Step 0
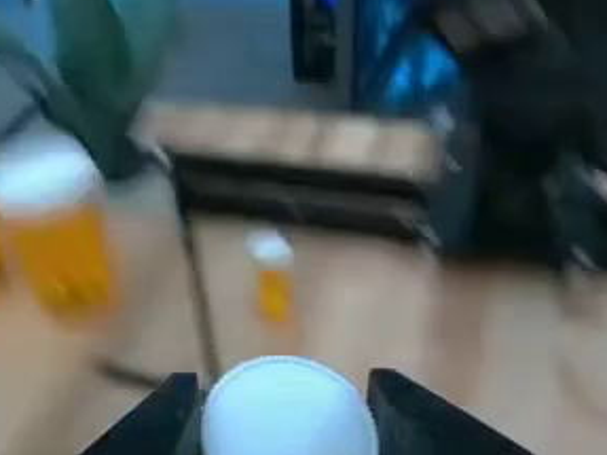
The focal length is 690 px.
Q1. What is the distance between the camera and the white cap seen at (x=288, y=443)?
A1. The white cap seen at (x=288, y=443) lies at roughly 9.4 centimeters from the camera.

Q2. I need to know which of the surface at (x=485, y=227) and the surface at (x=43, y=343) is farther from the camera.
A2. Ranking the surface at (x=485, y=227) and the surface at (x=43, y=343) by depth, the farther comes out as the surface at (x=485, y=227).

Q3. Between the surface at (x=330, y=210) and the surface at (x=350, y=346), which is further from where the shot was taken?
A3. Comparing the surface at (x=350, y=346) with the surface at (x=330, y=210), the object at greater depth is the surface at (x=330, y=210).

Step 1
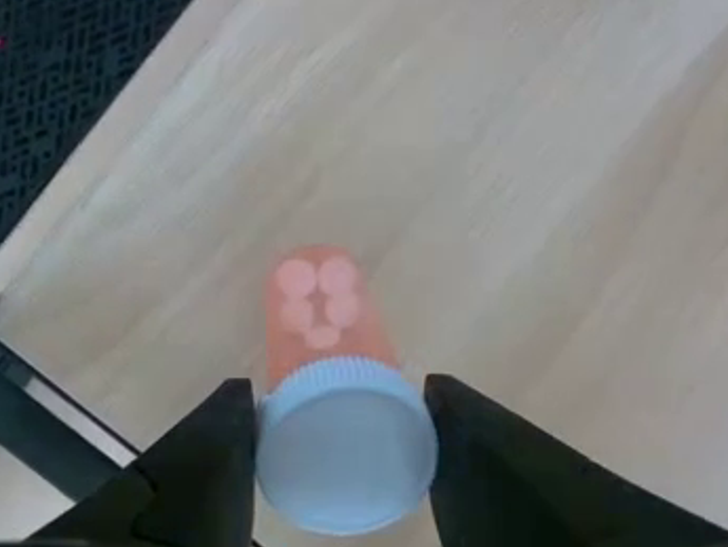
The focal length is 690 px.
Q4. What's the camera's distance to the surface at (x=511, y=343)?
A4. The camera sees the surface at (x=511, y=343) at a depth of 16.7 centimeters.

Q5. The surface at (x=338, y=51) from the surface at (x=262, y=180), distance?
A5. The surface at (x=338, y=51) and the surface at (x=262, y=180) sit about 3.4 centimeters from each other.

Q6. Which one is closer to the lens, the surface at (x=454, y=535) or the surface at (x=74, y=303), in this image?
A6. Of the surface at (x=454, y=535) and the surface at (x=74, y=303), the one in front from the camera's view is the surface at (x=454, y=535).

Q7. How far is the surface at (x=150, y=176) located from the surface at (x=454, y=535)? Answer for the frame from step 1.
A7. Measured point to point, the surface at (x=150, y=176) and the surface at (x=454, y=535) are 10.3 centimeters apart.

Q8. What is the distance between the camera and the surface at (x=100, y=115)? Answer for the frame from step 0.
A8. The z-distance from the camera to the surface at (x=100, y=115) is 47.9 centimeters.

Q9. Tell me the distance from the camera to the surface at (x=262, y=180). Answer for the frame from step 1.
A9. The surface at (x=262, y=180) appears at a camera distance of 15.6 centimeters.

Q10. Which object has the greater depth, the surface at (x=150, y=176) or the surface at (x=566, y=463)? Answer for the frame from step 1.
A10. Of the surface at (x=150, y=176) and the surface at (x=566, y=463), the camera is farther from the surface at (x=150, y=176).

